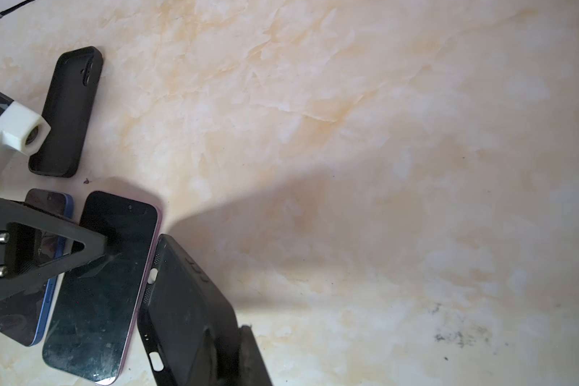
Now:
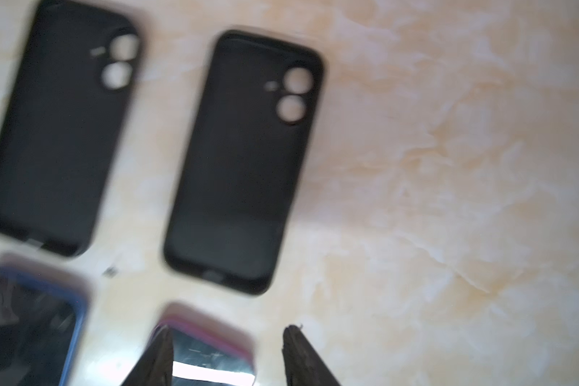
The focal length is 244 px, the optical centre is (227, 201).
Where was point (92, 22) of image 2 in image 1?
[82, 59]
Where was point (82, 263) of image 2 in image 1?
[74, 180]
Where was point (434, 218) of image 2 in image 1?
[278, 83]
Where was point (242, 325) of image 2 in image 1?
[157, 194]
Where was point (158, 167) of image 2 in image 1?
[110, 115]
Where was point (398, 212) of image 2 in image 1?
[251, 89]
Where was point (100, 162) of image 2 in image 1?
[83, 121]
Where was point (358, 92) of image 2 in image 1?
[214, 31]
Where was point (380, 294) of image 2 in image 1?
[246, 148]
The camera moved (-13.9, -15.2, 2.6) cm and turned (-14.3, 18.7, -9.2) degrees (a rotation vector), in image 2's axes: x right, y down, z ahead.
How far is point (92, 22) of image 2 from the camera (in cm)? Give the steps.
Match in image 1: (82, 59)
Lens distortion: small, but non-square pixels can throw off triangulation
Depth ≈ 15.5 cm
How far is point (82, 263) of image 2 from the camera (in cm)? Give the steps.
Match in image 1: (74, 180)
Lens distortion: small
Without the rotation = (74, 180) rotated by (14.3, -18.7, 9.2) degrees = (-80, 51)
Shift in y = 51 - 263 = -212 px
Pixels from centre = 51 - 201 = -150 px
Depth = (focal length × move down - pixels from centre × move ahead) / shift = (244 × (-15.2) - (-150) × 2.6) / (-212) = (-3708.8 - (-390)) / (-212) = -3318.8 / (-212) = 15.7 cm
